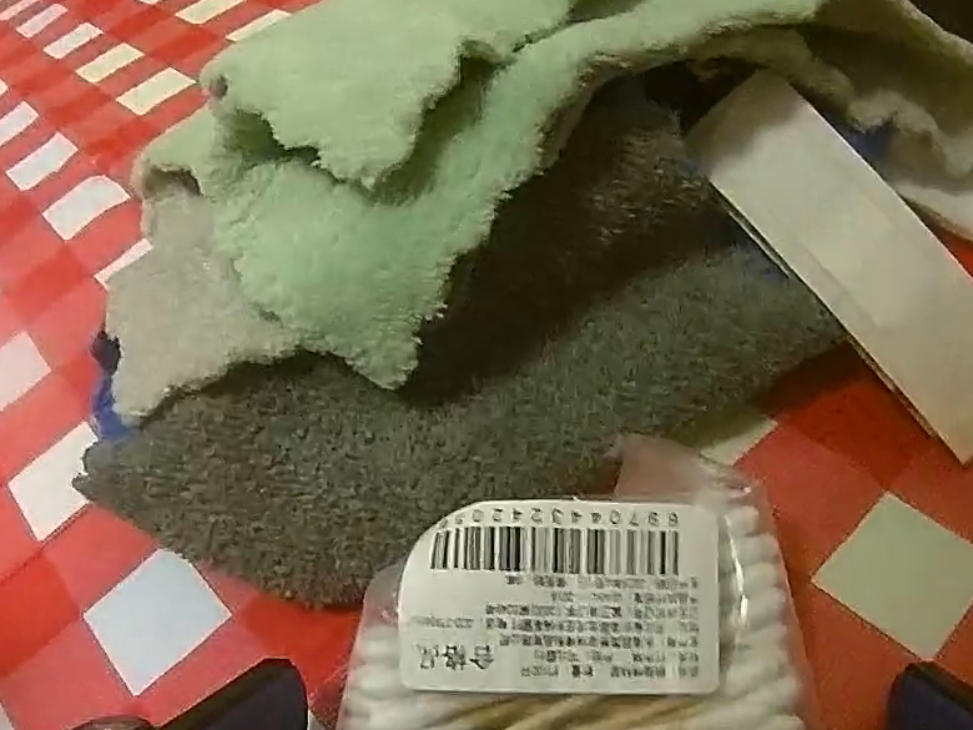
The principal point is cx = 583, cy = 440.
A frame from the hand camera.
Q: x, y, z in mm of the barcode label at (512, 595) relative to the camera (x right, y down, z forward)?
A: (-12, 22, 140)
